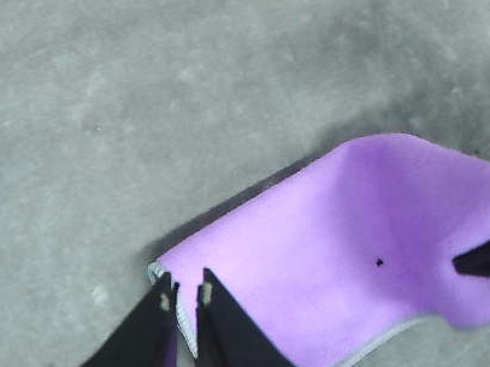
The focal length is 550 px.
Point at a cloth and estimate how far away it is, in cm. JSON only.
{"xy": [337, 255], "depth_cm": 33.3}
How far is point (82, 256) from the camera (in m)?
0.309
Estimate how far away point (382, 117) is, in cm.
38.9
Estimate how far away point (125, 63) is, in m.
0.340
